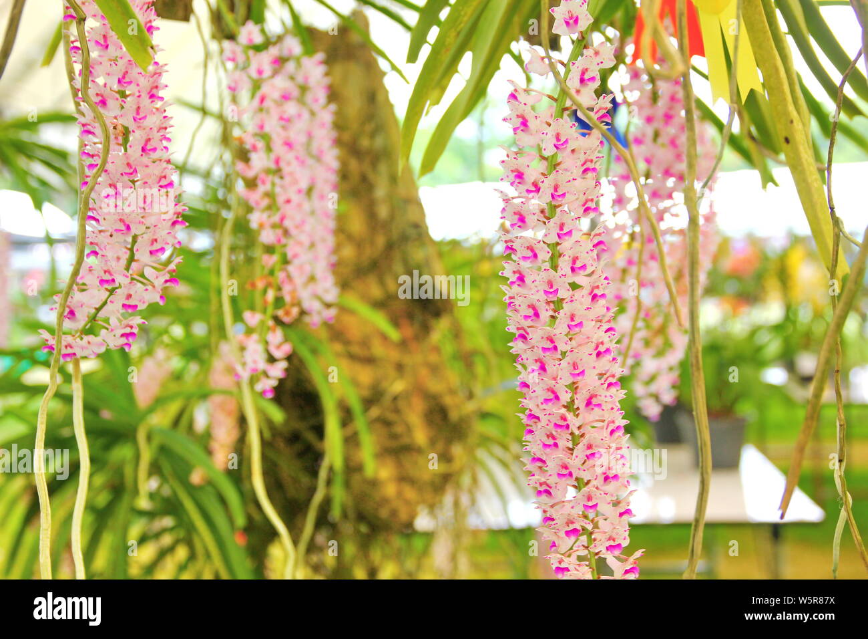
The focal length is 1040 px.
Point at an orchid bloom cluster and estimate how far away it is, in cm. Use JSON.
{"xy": [286, 192], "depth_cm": 107.2}
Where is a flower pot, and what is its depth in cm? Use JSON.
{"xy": [719, 438], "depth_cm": 214.0}
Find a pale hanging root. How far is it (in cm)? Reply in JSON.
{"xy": [251, 410], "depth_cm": 94.8}
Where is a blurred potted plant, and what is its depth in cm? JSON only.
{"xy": [722, 396], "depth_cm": 225.1}
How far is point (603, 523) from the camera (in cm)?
78.8
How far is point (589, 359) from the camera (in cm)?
78.3
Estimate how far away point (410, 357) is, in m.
1.379
